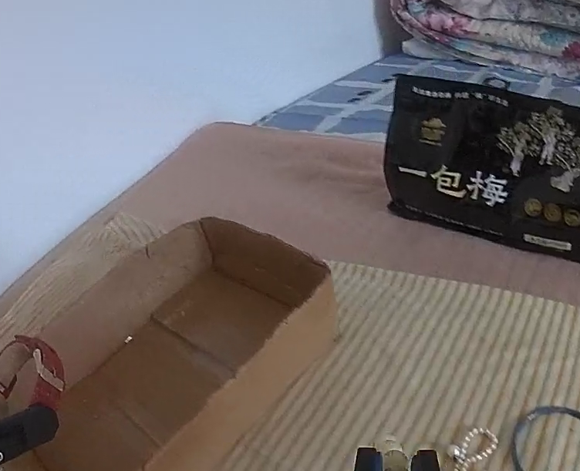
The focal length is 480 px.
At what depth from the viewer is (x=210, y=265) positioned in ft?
1.509

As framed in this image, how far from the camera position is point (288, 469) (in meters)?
0.279

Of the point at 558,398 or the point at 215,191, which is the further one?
the point at 215,191

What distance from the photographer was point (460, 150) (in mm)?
441

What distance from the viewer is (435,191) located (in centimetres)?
46.5

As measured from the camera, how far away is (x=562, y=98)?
0.854 m

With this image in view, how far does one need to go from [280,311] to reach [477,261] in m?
0.190

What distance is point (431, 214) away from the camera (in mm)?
481

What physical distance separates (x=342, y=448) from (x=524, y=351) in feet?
0.520

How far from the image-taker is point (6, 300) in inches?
20.35

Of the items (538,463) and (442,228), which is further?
(442,228)

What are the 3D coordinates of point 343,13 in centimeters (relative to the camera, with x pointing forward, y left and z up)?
(104.1, -10.0, 53.3)

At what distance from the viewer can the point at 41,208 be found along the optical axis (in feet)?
1.912

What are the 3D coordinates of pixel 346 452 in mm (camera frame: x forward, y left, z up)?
(283, -34, -139)

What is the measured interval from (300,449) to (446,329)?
151 millimetres

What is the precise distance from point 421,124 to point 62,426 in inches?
16.85

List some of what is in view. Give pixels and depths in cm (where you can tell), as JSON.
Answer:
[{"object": "pearl strand", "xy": [480, 465]}, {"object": "folded floral quilt", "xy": [538, 14], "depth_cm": 93.8}, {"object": "black snack bag", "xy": [507, 179], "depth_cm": 42.1}, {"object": "dark bangle", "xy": [561, 453]}]
